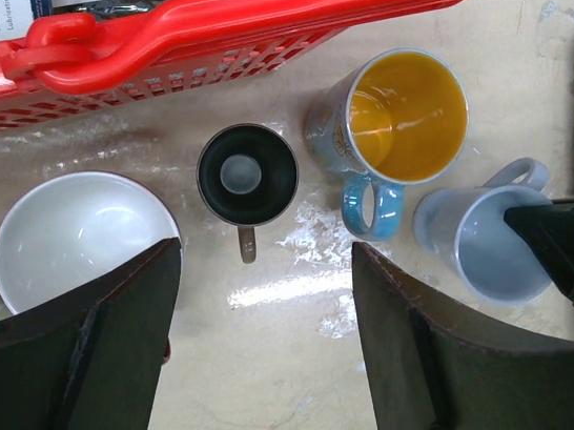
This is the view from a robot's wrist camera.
Q: would 12 centimetres of forward travel leave the gripper short of the pale blue-white mug at (414, 90)
A: Yes.
Q: How far is the red basket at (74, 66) beyond where the jaws currently end, along the gripper axis?
A: 1.0 centimetres.
Q: Say whether the arm needs to shift left or right to align with the pale blue-white mug at (414, 90).
A: Right.
Q: Gripper needs to go left or right to reach the red basket?
A: Left.
